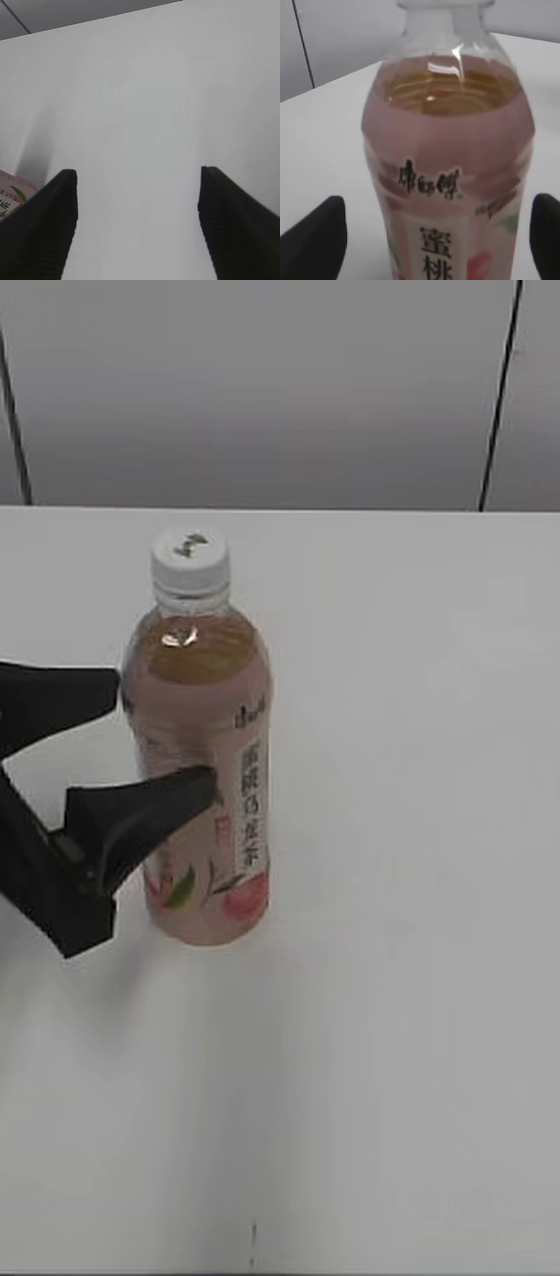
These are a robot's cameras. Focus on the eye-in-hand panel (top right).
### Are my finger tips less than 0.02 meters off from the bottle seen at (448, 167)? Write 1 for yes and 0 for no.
0

